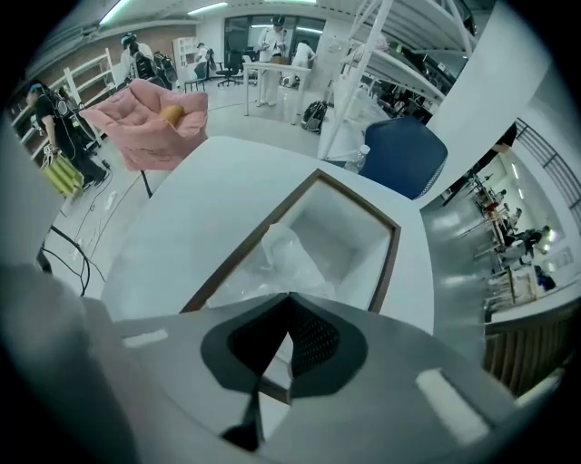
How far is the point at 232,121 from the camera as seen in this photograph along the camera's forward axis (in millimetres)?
1630

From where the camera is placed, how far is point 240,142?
30.9 centimetres

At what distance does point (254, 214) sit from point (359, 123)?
909mm

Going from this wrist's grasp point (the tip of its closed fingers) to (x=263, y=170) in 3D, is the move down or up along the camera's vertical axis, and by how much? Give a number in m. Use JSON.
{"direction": "up", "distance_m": 0.175}

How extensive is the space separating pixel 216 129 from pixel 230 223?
6.882 feet

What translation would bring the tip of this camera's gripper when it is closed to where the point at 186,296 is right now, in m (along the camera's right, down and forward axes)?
(-0.145, 0.047, 0.050)

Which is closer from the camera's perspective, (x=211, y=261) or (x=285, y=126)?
(x=211, y=261)

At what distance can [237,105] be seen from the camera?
1.934m

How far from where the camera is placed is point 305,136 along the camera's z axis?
5.412 feet

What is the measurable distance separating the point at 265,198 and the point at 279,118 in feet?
7.575

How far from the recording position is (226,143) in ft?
0.988

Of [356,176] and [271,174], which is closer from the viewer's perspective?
[271,174]

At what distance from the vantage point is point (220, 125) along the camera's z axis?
5.119ft

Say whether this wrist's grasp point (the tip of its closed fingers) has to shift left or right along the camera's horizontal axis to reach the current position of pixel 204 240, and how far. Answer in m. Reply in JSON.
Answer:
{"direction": "left", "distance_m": 0.131}

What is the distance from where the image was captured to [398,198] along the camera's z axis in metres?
0.323

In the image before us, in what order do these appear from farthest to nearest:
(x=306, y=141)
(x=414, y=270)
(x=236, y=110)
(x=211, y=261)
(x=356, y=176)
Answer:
(x=236, y=110), (x=306, y=141), (x=356, y=176), (x=414, y=270), (x=211, y=261)

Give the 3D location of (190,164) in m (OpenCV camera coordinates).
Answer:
(-0.233, -0.146, 0.255)

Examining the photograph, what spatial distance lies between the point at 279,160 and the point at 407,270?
1.228 feet

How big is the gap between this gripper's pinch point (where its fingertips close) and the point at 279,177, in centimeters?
23.2

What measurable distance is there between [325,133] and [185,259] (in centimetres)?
183.9

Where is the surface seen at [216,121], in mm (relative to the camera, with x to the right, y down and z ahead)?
(-1133, -1598, 1600)

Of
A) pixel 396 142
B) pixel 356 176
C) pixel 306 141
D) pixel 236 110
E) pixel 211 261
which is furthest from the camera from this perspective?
pixel 236 110

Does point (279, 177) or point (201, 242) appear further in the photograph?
point (279, 177)

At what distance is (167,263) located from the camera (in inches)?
6.61

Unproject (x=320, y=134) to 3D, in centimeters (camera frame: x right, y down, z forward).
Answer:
(40.1, -134.3, 172.6)

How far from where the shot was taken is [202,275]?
0.571 feet

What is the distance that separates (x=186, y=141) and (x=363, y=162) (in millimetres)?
1001
